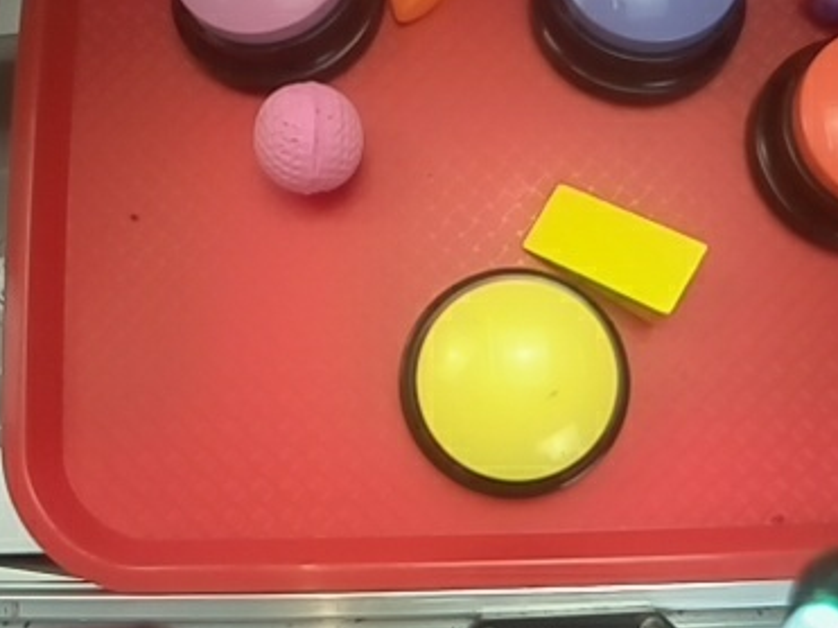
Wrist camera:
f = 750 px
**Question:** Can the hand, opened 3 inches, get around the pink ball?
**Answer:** yep

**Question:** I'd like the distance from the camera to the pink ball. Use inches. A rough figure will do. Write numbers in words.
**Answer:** eleven inches

